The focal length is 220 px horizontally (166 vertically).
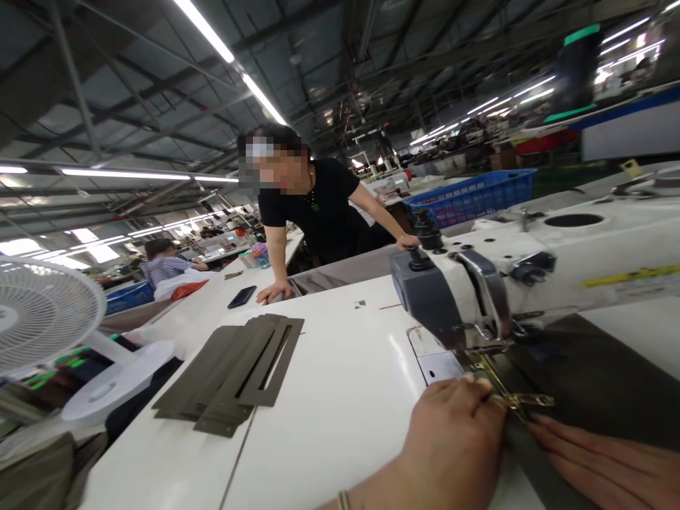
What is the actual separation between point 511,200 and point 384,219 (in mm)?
1062

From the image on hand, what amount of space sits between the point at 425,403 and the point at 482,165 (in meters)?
6.812

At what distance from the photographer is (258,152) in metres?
0.652

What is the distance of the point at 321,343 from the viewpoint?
1.581 feet

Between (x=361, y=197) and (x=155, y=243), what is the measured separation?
79.75 inches

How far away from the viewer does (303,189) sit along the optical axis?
0.750 m

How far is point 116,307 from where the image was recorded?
2221 millimetres

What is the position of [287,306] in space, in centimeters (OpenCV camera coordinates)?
(-14.6, 18.7, 60.3)

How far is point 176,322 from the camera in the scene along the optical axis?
2.864 feet

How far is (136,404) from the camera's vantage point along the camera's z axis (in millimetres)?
448

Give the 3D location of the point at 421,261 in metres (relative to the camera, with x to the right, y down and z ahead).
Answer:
(0.065, 0.007, 0.181)

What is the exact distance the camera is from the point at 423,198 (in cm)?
163.5

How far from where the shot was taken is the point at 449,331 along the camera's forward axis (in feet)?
0.636

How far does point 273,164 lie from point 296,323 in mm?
611

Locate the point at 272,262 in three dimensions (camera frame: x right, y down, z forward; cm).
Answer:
(-26.9, 3.8, 86.9)

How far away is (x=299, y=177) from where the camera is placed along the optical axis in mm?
729
